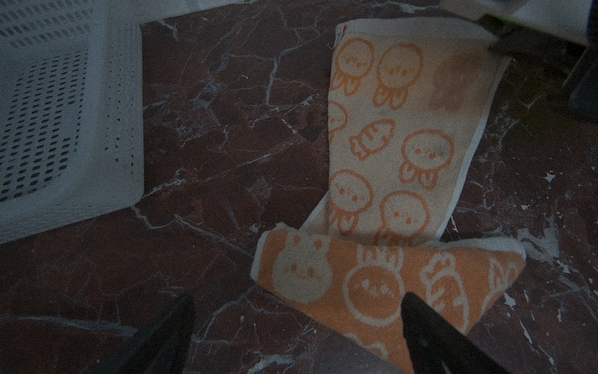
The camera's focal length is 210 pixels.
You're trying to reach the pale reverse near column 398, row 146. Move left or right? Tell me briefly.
I'm going with right.
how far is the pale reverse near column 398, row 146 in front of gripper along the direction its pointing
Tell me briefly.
Around 173 mm forward.
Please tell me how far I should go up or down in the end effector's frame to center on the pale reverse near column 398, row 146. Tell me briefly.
Moving 18 mm up aligns it.
